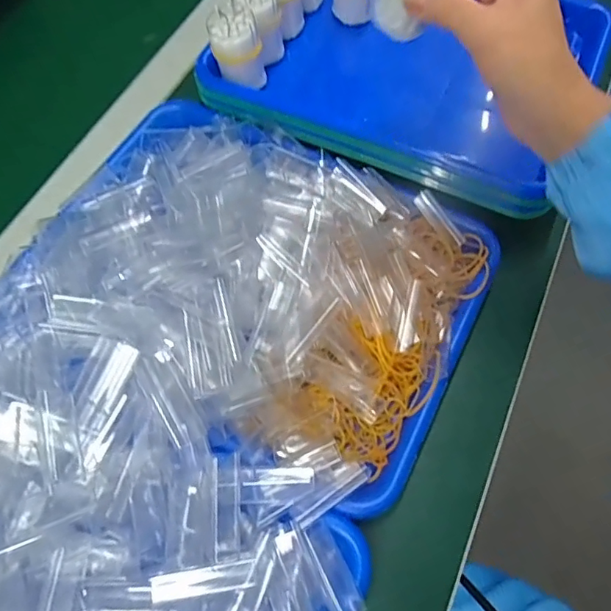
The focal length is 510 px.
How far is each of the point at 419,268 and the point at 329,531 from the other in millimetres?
206

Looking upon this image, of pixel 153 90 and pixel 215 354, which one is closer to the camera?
pixel 215 354

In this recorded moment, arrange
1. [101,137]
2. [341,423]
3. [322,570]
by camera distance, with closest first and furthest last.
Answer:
[322,570]
[341,423]
[101,137]

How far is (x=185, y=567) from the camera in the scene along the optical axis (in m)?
0.295

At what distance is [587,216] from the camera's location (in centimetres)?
30.3

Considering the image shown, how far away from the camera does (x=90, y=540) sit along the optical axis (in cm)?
29.1

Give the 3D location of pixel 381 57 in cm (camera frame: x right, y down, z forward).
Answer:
(7.6, -24.6, 50.6)

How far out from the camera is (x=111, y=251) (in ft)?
1.204

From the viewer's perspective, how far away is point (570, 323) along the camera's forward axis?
0.909 meters

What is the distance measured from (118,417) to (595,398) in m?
0.897

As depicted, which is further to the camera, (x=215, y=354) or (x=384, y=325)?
(x=384, y=325)

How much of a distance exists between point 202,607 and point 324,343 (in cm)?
17.3

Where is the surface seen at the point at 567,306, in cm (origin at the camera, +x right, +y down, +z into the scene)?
(48.1, 0.3, 90.2)

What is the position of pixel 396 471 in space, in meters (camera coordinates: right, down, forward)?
(0.062, 0.112, 0.341)

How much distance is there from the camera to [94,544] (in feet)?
0.953

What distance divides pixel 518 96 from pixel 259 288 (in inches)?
7.90

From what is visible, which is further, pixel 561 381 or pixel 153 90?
pixel 561 381

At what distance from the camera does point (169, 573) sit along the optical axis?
292mm

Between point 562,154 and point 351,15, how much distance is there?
0.947 ft

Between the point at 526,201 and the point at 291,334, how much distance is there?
0.216 metres

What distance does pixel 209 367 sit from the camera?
12.84 inches

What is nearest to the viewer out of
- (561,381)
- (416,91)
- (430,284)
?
(430,284)

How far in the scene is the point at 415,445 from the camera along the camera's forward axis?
347mm
